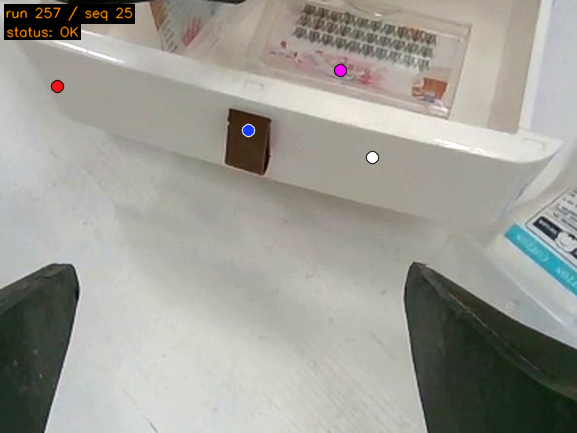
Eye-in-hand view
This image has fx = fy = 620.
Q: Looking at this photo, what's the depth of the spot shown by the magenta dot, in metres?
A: 0.353
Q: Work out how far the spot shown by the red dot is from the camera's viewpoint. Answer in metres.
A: 0.321
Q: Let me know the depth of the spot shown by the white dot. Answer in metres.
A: 0.288
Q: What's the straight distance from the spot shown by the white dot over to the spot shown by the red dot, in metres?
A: 0.169
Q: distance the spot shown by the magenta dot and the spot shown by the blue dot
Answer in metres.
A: 0.090
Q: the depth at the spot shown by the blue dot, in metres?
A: 0.289
